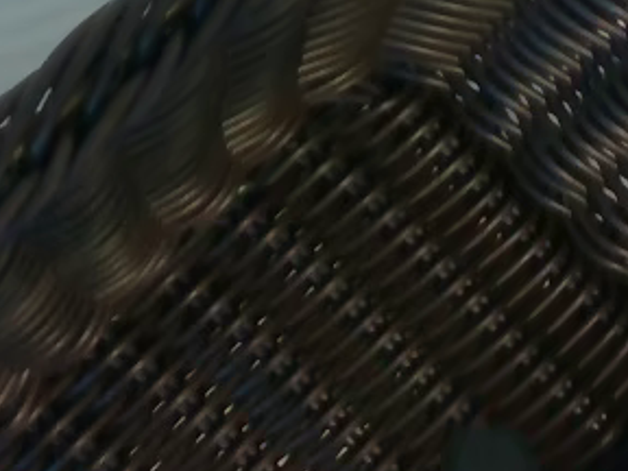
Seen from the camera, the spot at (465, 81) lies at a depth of 11.1 in.
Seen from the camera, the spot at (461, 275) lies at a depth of 11.7 in.
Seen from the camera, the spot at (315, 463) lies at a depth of 11.6 in.
